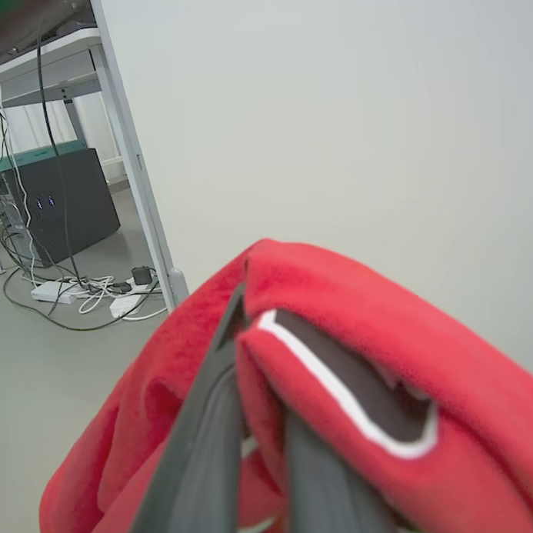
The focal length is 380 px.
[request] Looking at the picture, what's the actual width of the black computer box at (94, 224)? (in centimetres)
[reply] 58.1 centimetres
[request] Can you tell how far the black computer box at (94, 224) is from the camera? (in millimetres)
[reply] 2087 millimetres
